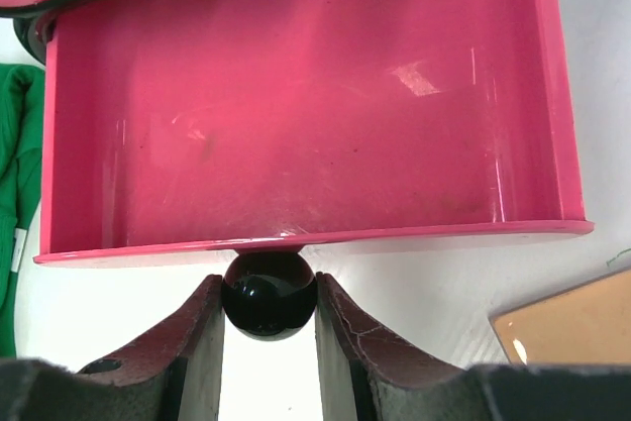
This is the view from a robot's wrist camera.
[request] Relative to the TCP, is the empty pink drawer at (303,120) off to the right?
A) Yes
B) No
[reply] A)
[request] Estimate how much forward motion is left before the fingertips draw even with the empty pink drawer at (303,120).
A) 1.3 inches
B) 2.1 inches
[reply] B)
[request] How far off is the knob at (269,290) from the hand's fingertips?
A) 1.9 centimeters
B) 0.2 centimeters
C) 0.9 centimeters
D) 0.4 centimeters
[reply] A)
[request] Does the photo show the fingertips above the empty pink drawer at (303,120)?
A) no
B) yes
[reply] A)
